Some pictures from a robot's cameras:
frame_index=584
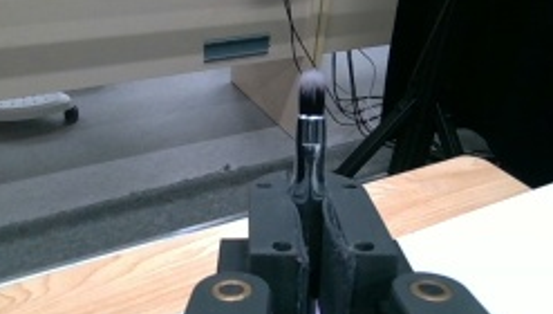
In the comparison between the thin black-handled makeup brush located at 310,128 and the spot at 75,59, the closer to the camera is the thin black-handled makeup brush located at 310,128.
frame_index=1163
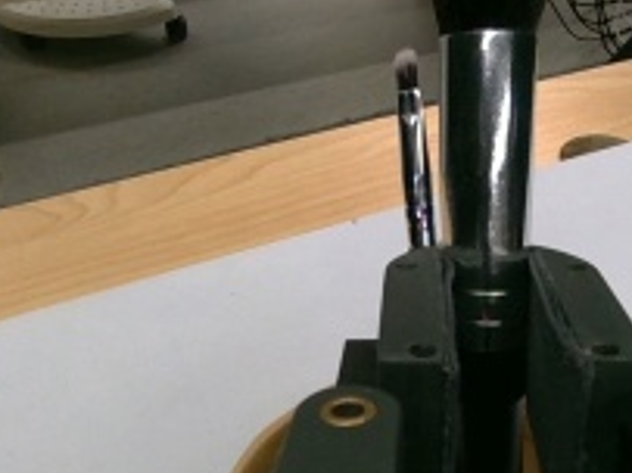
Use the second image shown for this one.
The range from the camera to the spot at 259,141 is 1.43 meters.
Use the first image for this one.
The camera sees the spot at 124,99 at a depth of 1.96 meters.
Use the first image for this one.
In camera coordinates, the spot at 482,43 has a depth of 1.42 meters.
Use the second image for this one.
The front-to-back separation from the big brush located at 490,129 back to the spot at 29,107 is 1.51 meters.
